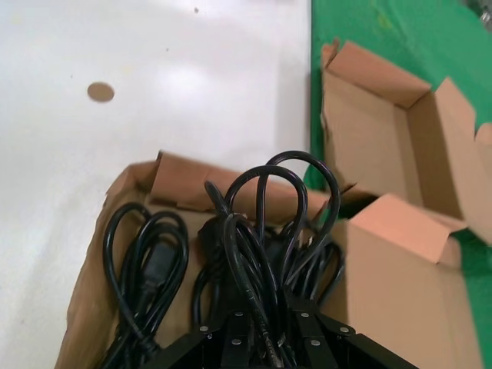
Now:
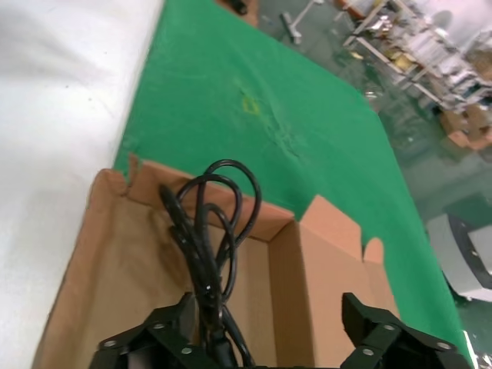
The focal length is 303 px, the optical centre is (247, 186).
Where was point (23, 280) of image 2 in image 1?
[288, 102]
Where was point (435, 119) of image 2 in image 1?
out of view
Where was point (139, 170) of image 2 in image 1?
[341, 47]
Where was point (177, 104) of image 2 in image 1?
[337, 18]
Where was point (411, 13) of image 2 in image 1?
out of view
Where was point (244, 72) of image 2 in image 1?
out of view
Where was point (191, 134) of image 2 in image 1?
[350, 38]
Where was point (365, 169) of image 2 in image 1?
[478, 78]
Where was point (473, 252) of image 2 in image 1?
out of view
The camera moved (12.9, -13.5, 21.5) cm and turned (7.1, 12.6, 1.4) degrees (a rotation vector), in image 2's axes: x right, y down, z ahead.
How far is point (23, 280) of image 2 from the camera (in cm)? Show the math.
Same point in image 1: (288, 102)
Lens distortion: small
With the camera's turn undone = (288, 102) rotated by (-7.1, -12.6, -1.4) degrees = (219, 142)
Shift in x = 219 − 23 = 196 px
Pixels from centre = 219 − 247 = -28 px
Depth = (focal length × move right − pixels from centre × move ahead) ÷ shift = (303 × 12.9 − (-28) × 21.5) ÷ 196 = (3908.7 − (-602)) ÷ 196 = 4510.7 ÷ 196 = 23.0 cm
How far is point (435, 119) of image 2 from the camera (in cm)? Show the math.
Same point in image 1: out of view, so can't triangulate
Depth by eye ≈ 433.6 cm
